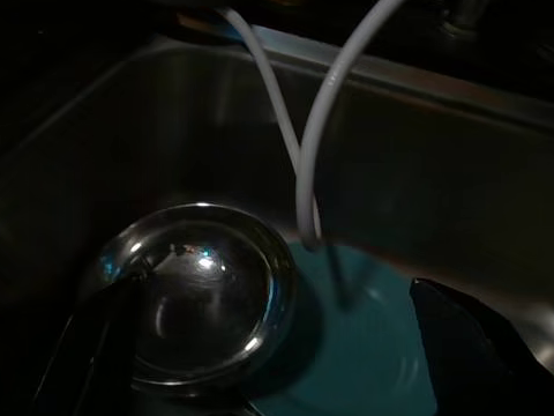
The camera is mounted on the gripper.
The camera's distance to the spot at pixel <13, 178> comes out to 27.3 cm.
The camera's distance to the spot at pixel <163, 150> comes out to 44.4 cm.
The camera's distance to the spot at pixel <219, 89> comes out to 43.4 cm.
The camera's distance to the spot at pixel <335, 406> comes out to 41.4 cm.
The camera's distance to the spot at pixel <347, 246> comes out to 52.7 cm.
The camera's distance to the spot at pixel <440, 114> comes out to 41.5 cm.
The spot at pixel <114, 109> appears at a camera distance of 36.9 cm.
